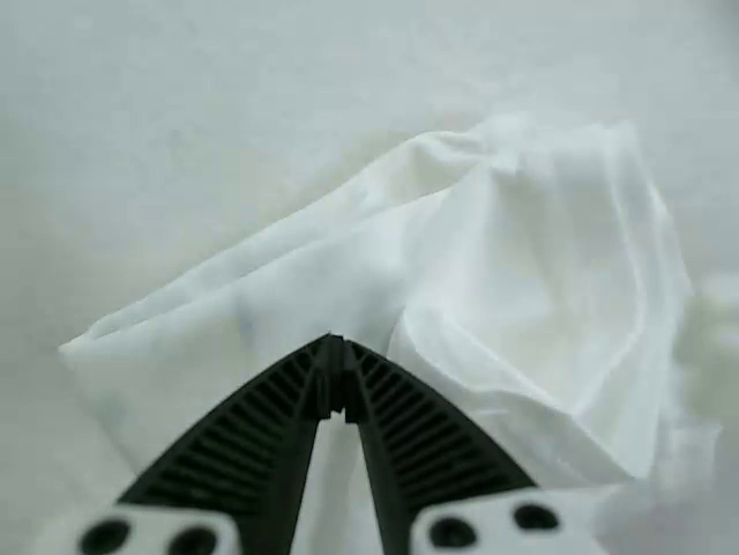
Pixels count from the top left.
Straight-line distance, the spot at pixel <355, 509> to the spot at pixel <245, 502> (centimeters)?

Around 10.4 centimeters, point to point.

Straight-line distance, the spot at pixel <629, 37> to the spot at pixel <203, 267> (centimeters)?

Around 14.5 centimeters, point to point.

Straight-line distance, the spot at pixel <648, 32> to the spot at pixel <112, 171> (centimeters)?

Around 16.5 centimeters, point to point.

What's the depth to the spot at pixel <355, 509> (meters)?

0.176 meters from the camera.

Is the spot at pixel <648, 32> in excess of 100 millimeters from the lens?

yes

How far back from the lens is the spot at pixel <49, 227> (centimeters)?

Around 16.5 centimeters.

